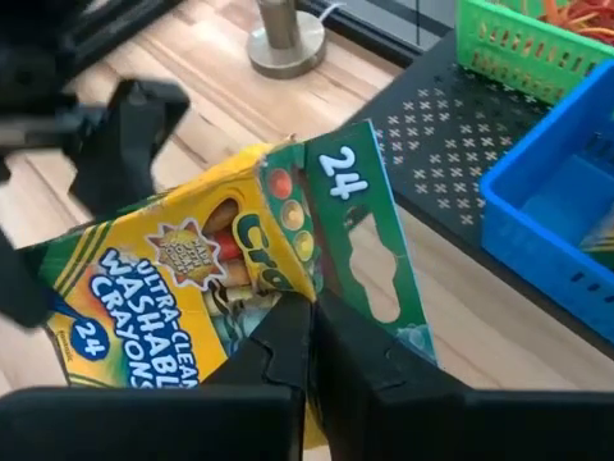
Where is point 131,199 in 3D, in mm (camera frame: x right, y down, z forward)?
(-74, -13, 170)

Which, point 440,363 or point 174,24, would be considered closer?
point 440,363

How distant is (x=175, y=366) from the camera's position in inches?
4.46

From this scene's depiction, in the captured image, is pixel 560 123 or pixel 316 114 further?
pixel 316 114

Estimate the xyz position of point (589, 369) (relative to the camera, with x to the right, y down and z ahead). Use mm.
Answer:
(215, 106, 331)

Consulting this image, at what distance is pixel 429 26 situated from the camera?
0.503 m

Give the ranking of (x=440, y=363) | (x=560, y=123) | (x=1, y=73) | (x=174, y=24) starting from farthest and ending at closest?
(x=174, y=24)
(x=440, y=363)
(x=560, y=123)
(x=1, y=73)

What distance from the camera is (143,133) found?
0.618 feet

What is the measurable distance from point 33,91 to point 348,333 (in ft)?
0.536

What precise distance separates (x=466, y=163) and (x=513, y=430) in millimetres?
249

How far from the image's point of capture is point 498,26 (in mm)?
251

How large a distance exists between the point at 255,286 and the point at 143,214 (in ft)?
0.114

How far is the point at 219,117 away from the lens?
484mm

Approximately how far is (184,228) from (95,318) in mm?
41

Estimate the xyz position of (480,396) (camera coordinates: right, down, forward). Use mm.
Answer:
(15, 15, 38)

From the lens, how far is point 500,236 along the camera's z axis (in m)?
0.204

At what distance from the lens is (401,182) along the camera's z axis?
26.1cm

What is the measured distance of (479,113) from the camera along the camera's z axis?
0.922 feet

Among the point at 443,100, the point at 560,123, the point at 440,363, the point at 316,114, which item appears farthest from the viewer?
the point at 316,114

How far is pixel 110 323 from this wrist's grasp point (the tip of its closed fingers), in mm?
59

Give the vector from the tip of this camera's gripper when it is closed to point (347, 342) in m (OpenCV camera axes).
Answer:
(0.005, 0.001, -0.034)

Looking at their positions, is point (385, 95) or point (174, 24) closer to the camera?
point (385, 95)

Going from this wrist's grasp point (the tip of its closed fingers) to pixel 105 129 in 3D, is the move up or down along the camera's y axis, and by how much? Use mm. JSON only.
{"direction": "up", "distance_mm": 64}

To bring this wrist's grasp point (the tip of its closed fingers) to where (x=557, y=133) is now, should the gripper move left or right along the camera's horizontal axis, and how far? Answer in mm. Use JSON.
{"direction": "right", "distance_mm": 121}

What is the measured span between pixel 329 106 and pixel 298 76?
0.064 metres

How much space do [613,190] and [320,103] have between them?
1.013 feet

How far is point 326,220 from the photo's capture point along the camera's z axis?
115 millimetres
